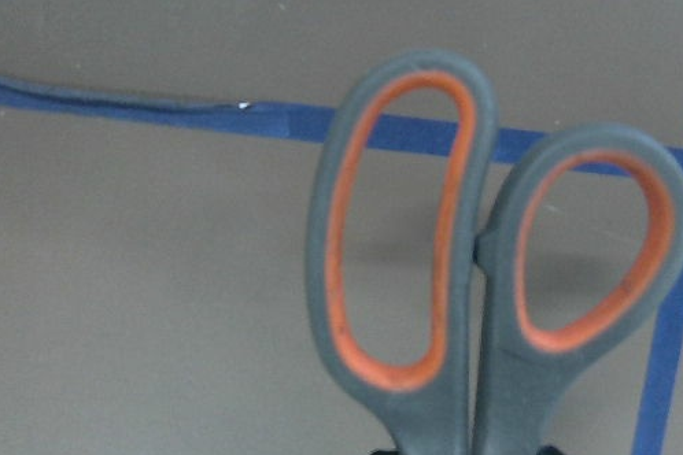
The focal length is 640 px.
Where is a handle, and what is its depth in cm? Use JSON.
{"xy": [418, 398], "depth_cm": 13.1}
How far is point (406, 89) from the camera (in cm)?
15.5
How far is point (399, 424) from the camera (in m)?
0.134
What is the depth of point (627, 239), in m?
0.188
